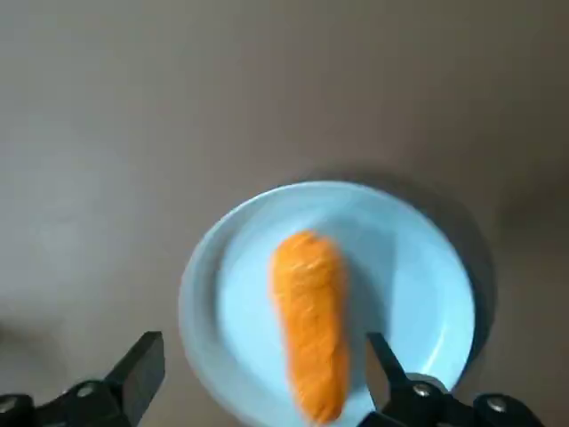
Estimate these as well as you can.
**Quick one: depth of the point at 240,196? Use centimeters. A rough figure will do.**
24 centimeters

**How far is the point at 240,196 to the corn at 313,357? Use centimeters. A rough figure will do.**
11 centimeters

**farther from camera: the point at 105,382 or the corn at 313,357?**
The corn at 313,357

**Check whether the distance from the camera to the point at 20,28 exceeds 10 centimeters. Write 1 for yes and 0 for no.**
1

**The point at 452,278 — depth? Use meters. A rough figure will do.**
0.22 meters

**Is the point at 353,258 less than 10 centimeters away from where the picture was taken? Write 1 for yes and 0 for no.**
0

